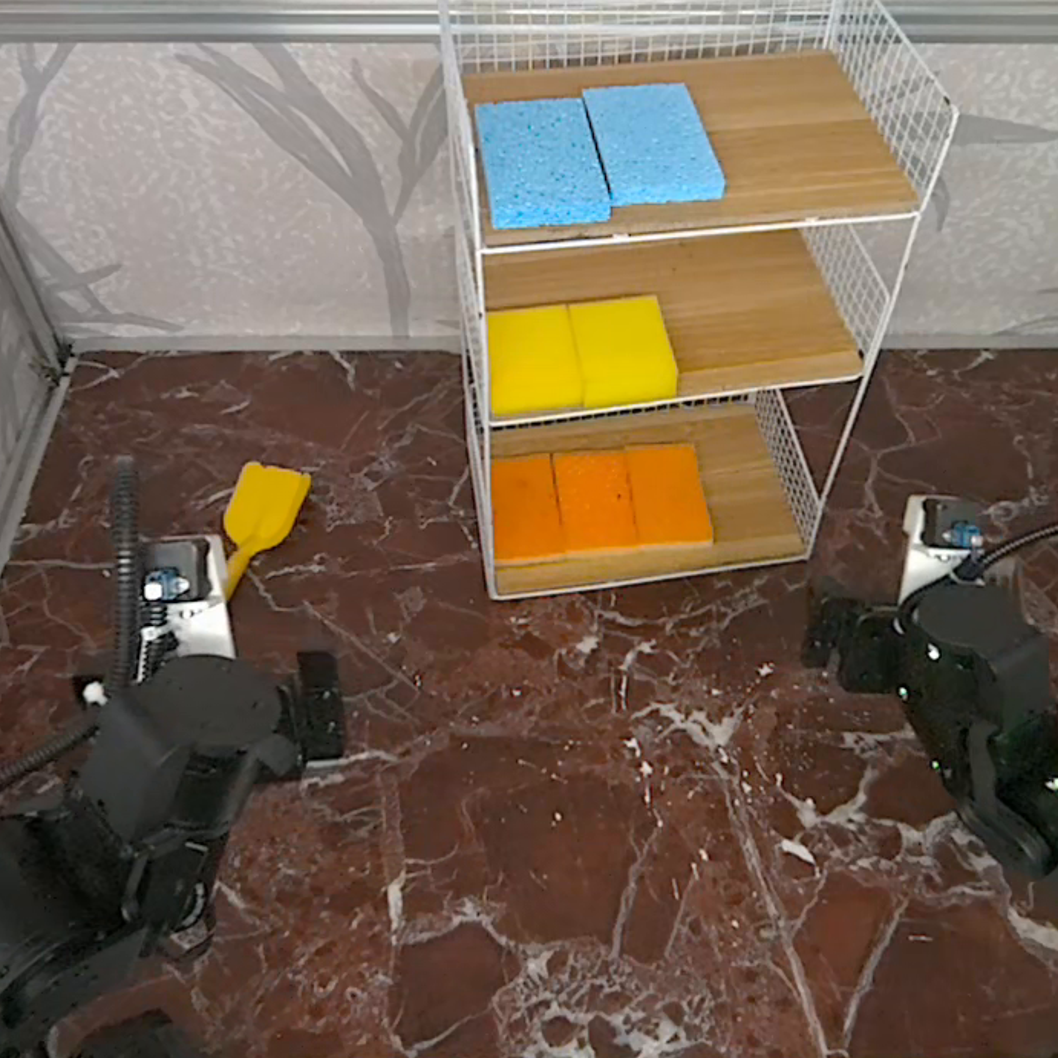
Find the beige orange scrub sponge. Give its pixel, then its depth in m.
(542, 502), 1.068 m
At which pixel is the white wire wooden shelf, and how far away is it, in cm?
(691, 199), 74.4 cm
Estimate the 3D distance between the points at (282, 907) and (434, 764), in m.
0.159
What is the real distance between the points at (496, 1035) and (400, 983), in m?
0.081
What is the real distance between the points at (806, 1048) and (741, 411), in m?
0.592
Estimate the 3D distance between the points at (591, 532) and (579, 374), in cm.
24.9
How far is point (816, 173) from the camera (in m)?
0.767
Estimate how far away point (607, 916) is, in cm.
85.8
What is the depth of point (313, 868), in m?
0.876
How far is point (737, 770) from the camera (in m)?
0.929
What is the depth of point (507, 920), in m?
0.853
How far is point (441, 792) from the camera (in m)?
0.922
